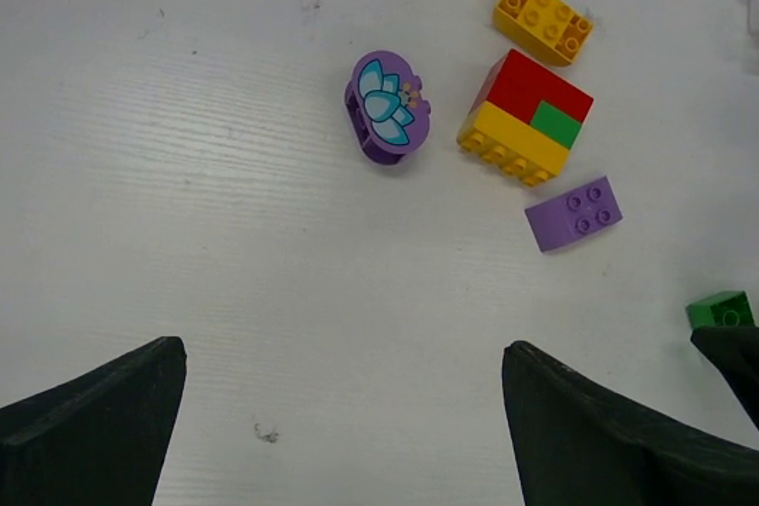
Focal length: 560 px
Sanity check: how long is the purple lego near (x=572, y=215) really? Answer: It measures roughly 0.057 m.
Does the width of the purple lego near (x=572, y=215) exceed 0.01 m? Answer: yes
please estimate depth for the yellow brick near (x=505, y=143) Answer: I'd say 0.340 m.
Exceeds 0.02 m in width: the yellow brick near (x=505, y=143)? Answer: yes
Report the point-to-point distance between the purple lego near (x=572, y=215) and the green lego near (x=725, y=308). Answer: The distance is about 0.131 m.
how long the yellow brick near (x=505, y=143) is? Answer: It comes to about 0.066 m.
